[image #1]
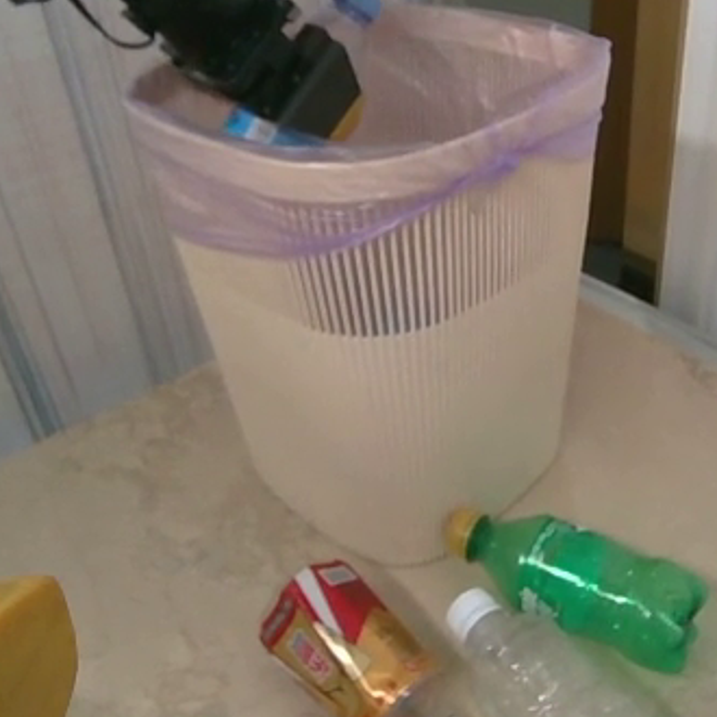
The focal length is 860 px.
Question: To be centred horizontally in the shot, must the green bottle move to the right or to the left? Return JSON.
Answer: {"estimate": "left"}

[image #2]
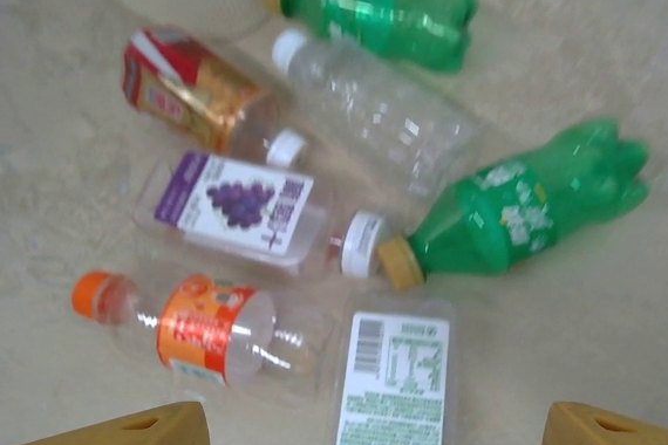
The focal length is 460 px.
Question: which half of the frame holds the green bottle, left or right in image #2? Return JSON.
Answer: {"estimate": "right"}

